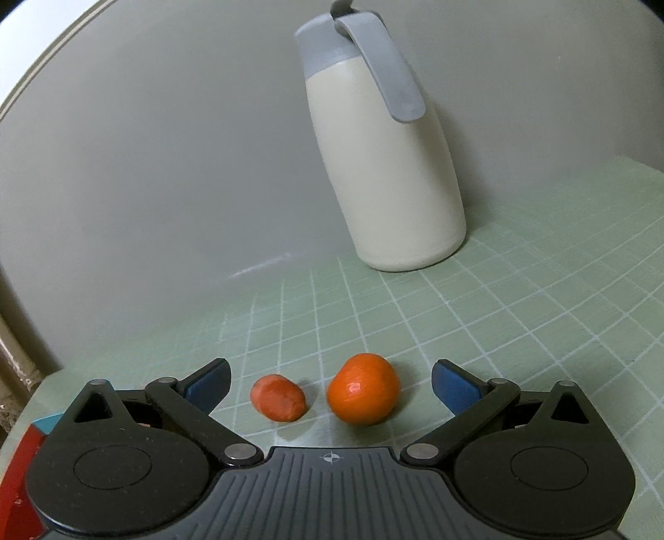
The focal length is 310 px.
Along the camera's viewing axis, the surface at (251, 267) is 16.8 inches out.
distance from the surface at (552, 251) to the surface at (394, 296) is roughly 6.4 inches
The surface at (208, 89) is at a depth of 12.5 inches.
